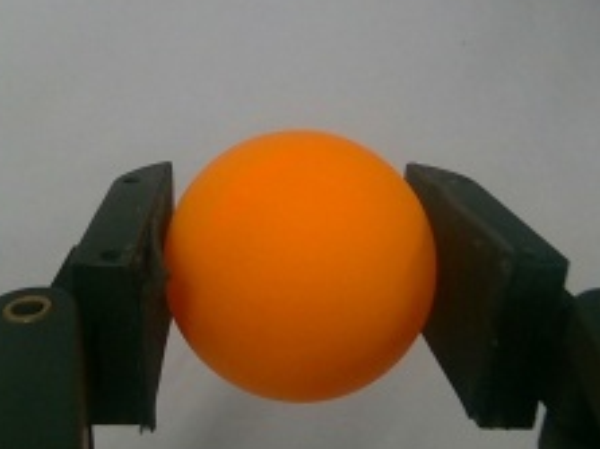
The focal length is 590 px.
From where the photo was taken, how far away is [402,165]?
18.7cm

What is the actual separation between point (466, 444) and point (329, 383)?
0.084m

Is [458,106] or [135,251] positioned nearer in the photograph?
[135,251]

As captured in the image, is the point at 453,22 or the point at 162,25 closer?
the point at 162,25

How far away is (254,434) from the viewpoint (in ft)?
0.472

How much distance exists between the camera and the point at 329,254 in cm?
8.1

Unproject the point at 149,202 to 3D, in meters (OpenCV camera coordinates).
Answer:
(-0.024, -0.003, 0.090)

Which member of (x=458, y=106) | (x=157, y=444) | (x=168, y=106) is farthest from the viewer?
(x=458, y=106)

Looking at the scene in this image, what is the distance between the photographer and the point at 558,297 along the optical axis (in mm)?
79

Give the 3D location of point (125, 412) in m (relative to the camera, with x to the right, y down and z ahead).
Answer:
(-0.024, 0.026, 0.079)

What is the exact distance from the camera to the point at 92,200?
0.531 ft

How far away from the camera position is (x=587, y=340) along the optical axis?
0.236 feet

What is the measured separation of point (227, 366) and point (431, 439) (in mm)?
86

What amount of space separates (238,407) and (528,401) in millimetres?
80

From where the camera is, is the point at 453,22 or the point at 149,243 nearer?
the point at 149,243

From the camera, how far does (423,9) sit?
0.219m

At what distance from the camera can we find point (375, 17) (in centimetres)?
21.3

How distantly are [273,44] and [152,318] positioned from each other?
0.140 m

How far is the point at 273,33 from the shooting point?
0.200 meters

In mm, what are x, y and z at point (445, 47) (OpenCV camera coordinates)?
(51, -63, 213)

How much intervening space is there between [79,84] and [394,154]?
4.02 inches

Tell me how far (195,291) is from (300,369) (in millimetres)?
19

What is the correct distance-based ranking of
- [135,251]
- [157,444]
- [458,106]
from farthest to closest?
[458,106] → [157,444] → [135,251]
